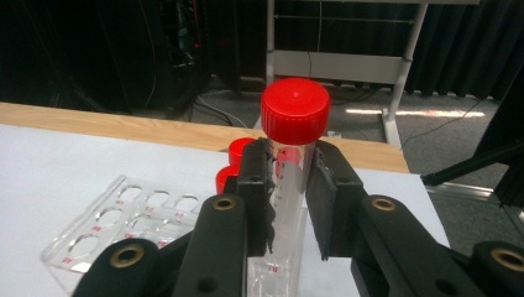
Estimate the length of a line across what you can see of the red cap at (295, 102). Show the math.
Physical span ≈ 1.9 cm
Edge pixels: (295, 78), (295, 145)
Span in the image = 145 − 78 = 67 px
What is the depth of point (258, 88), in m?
2.122
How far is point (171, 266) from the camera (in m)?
0.061
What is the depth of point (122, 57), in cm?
138.1
